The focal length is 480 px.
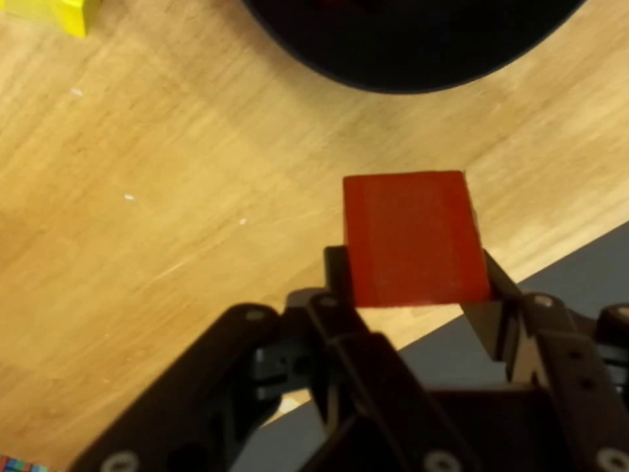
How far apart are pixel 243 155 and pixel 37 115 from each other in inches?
4.63

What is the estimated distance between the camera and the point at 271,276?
1.245 ft

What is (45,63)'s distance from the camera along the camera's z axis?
0.857ft

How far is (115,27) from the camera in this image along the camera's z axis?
0.253m

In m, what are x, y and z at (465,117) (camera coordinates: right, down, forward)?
(0.096, -0.076, 0.305)

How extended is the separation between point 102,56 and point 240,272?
0.579 feet

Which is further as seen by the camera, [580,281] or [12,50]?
[580,281]

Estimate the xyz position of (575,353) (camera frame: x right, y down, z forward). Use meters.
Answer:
(0.053, 0.024, 0.096)

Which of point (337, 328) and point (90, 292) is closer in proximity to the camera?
point (337, 328)

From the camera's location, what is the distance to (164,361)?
434mm

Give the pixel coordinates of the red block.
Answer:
(413,236)

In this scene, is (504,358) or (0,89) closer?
(504,358)

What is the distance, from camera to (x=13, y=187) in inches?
12.11

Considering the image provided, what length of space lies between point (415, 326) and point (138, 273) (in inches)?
9.55

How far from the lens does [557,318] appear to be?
0.381 feet

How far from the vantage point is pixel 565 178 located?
34.5 centimetres

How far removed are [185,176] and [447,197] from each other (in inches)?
8.25

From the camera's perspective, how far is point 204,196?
1.065 ft
